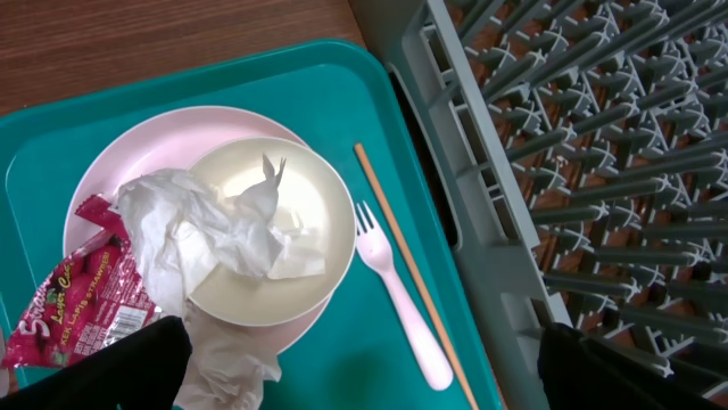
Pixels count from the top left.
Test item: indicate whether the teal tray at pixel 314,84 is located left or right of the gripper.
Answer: left
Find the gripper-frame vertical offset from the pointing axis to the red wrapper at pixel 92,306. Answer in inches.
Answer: 3.4 in down
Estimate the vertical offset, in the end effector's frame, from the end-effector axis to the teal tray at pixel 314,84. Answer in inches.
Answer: 1.1 in up
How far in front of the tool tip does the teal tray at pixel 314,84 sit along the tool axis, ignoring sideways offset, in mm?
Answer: 240 mm
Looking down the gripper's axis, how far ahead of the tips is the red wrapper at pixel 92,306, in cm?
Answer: 10.8 cm
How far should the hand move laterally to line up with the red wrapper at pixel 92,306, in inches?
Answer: 6.7 in left
